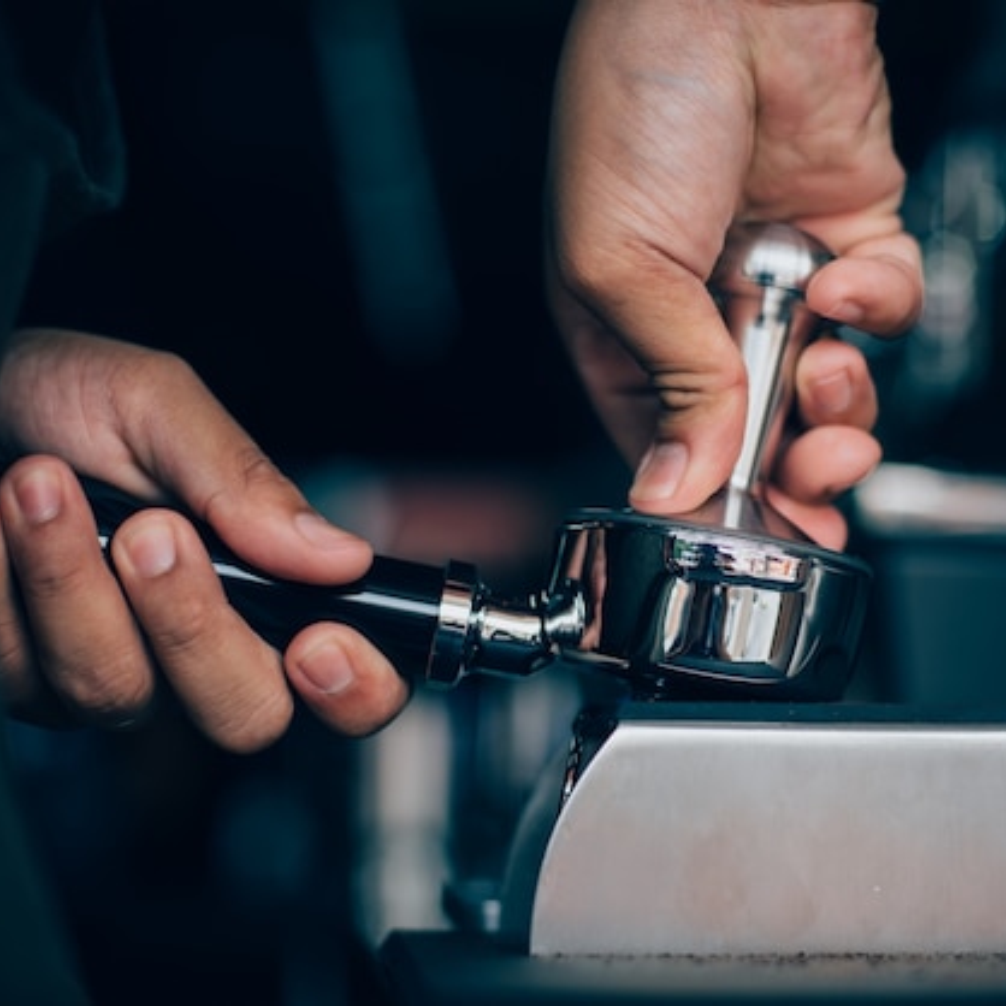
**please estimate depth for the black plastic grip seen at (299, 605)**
0.589 metres

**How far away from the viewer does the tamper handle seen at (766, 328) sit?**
0.619 metres

